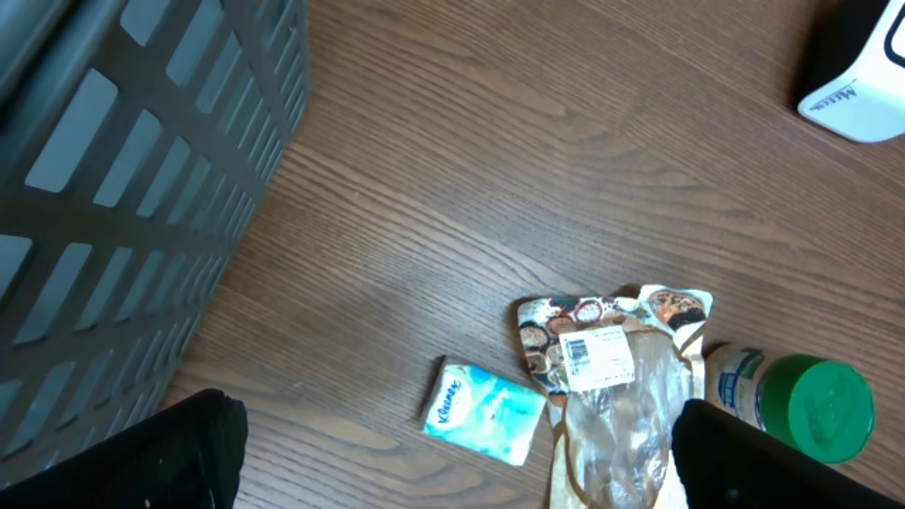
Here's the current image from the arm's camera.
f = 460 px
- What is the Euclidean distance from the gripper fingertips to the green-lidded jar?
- That's about 298 mm.
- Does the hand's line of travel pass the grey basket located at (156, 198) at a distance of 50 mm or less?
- No.
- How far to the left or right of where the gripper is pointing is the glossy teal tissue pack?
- Maybe 20 mm to the right.
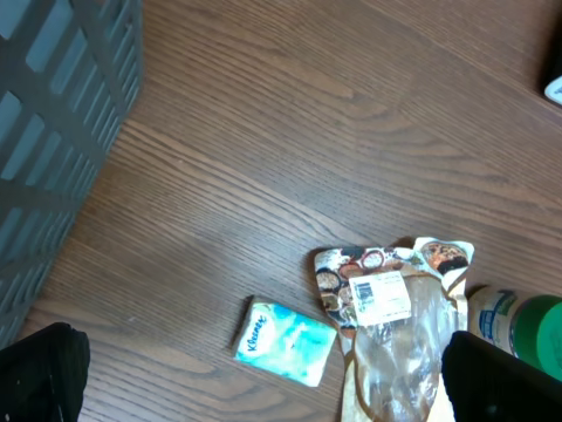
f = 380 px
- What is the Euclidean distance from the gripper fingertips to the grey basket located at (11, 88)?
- That's about 114 mm.
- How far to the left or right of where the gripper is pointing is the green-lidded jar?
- Maybe 219 mm to the right.
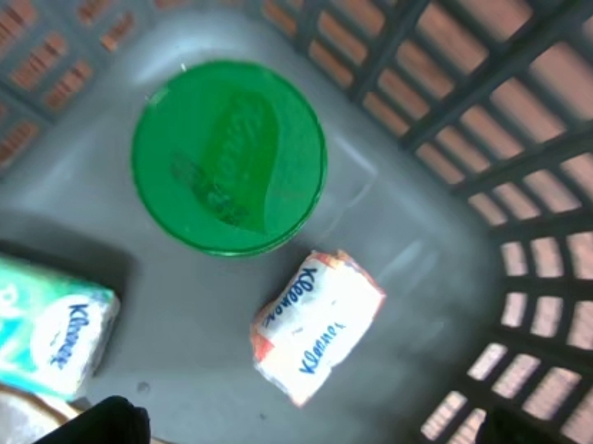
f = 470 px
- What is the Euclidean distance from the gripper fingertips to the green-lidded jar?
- That's about 95 mm.
